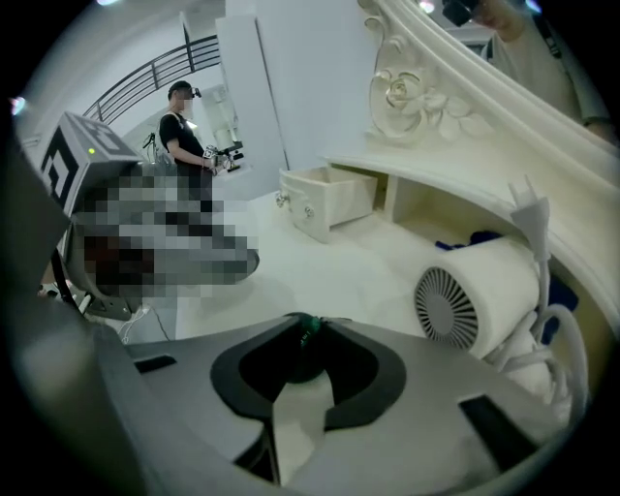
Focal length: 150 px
[request] Looking at this photo, is the point at (306, 124) or the point at (249, 311) farther from where the picture was taken?
[reply] the point at (306, 124)
[request] Find the depth of the point at (332, 179).
[reply] 0.281 metres
[request] quick q: the point at (330, 306) farther from cam than the point at (296, 261)? True or false?
[reply] false
